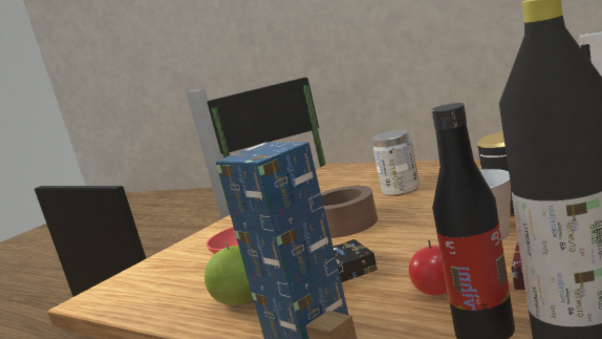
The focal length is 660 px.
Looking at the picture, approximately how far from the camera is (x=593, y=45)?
2.08 meters

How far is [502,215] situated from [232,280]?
356 millimetres

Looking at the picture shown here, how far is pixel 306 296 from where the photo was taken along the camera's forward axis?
0.68 meters

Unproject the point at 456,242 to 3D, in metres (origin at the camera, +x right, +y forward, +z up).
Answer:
(0.144, 0.595, -0.068)

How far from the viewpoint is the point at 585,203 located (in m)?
0.51

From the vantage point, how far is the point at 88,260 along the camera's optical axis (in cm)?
276.7

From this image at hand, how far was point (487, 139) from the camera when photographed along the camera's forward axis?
93.5 centimetres

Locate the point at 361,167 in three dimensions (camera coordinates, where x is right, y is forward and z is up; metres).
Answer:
(0.128, 1.388, 0.004)

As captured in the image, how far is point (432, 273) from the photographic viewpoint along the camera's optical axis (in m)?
0.71

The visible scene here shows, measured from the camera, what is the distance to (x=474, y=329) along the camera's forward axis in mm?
614

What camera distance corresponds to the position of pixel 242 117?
105.58 inches

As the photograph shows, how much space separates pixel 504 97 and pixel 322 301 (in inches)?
11.73
